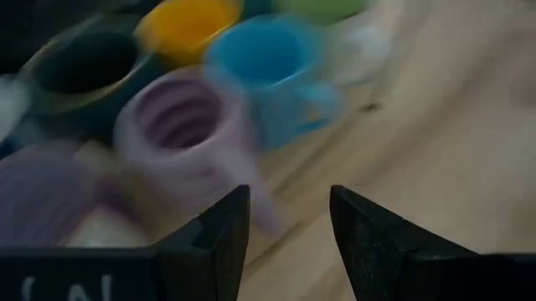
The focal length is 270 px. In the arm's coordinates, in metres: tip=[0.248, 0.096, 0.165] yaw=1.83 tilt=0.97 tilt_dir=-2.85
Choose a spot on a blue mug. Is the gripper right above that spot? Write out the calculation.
Blue mug: pixel (265, 53)
Spot straight below the gripper: (289, 283)
Gap right in the picture ≈ -0.018 m
Gap up in the picture ≈ 0.171 m
Picture right, in the arm's axes = (cos(yaw), sin(yaw)) = (cos(1.83), sin(1.83)) = (-0.256, 0.967)
Picture up, in the arm's axes = (-sin(yaw), cos(yaw)) = (-0.967, -0.256)
Move = gap right × picture right + gap up × picture up = -0.018 × (-0.256, 0.967) + 0.171 × (-0.967, -0.256) = (-0.161, -0.061) m
Target = tip + move = (0.248, 0.096) + (-0.161, -0.061) = (0.087, 0.035) m
Length of the move = √((-0.161)² + (-0.061)²) = 0.172 m
Lined up (within 0.02 m)? 0.172 ≥ 0.02, so no
